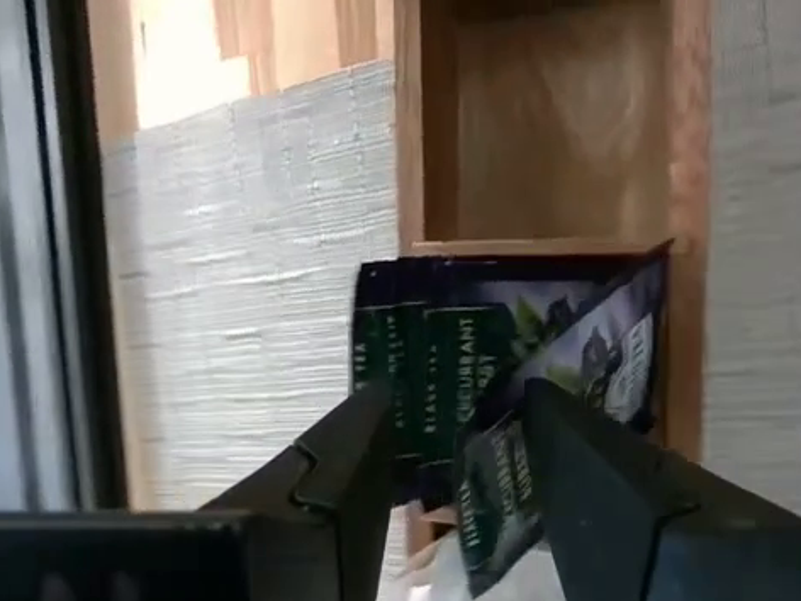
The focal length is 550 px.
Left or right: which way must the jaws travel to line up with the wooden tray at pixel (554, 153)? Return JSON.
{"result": "right"}
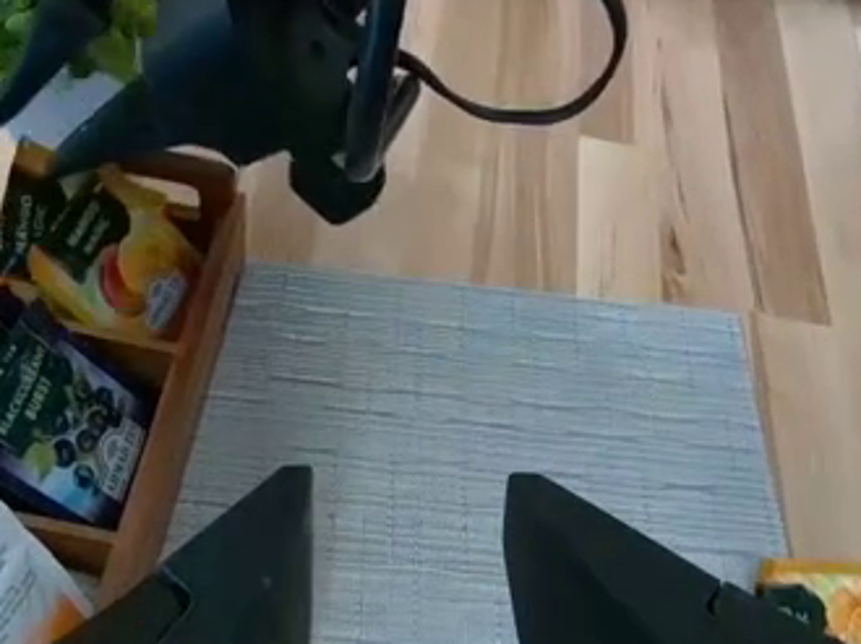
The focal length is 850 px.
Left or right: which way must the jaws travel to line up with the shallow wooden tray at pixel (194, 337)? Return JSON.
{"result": "left"}
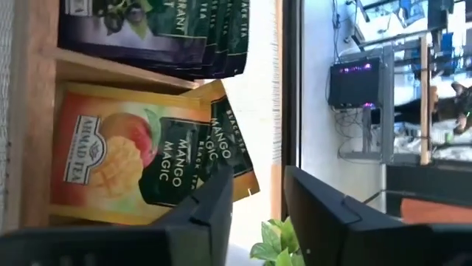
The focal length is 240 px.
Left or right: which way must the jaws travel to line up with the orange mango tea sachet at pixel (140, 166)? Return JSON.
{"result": "left"}
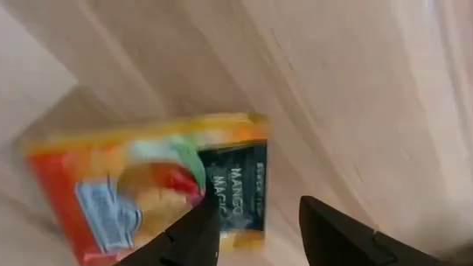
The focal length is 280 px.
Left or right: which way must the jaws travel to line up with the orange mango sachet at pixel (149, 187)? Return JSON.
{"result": "left"}
